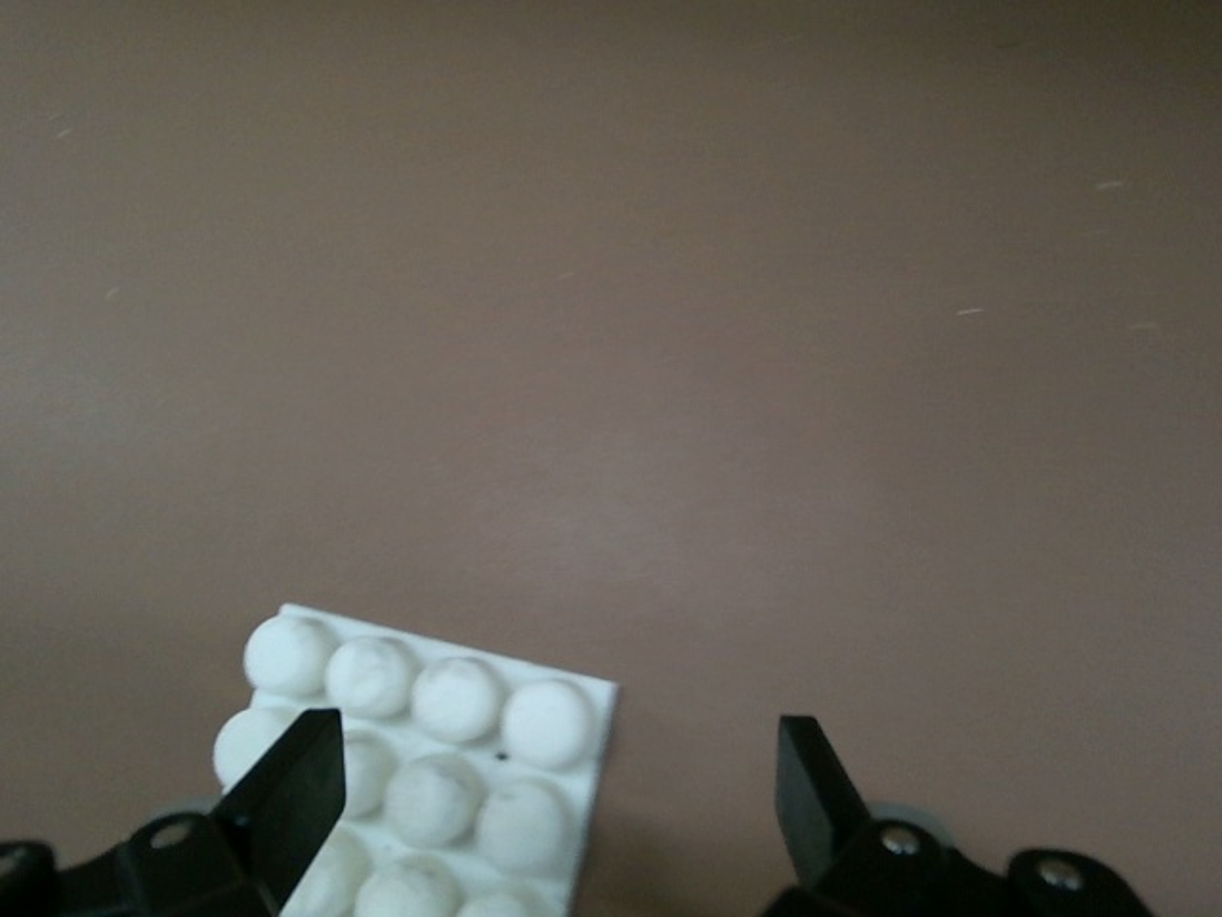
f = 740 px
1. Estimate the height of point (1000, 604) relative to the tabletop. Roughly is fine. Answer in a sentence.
Relative to the tabletop, the height of point (1000, 604) is 0 millimetres.
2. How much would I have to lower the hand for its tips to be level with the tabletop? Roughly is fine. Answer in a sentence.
The tool tip's height over the tabletop is 92 millimetres.
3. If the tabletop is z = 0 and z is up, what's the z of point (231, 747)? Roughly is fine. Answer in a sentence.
Point (231, 747) is 20 millimetres above the tabletop.
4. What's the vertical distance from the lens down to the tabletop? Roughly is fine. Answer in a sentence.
The camera is 261 millimetres above the tabletop.
